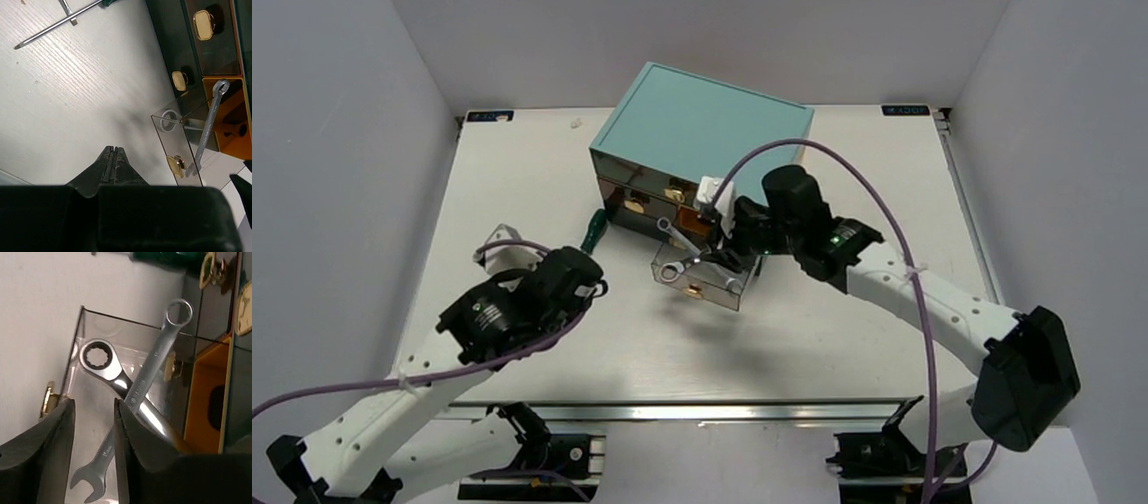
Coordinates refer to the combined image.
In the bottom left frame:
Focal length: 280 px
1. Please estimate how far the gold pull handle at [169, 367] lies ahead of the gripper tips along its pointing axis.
To be level with the gold pull handle at [169, 367], the gripper must still advance 13.5 cm.
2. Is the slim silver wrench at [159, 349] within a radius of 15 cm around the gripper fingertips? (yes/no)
yes
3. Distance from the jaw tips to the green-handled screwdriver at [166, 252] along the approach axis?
Along the gripper's pointing direction, the green-handled screwdriver at [166, 252] lies ahead of the fingertips by 30.2 cm.
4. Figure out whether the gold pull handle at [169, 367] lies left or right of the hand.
The gold pull handle at [169, 367] lies to the gripper's right.
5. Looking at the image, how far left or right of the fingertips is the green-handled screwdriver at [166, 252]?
The left-right offset of the green-handled screwdriver at [166, 252] with respect to the end effector is 9.1 cm right.
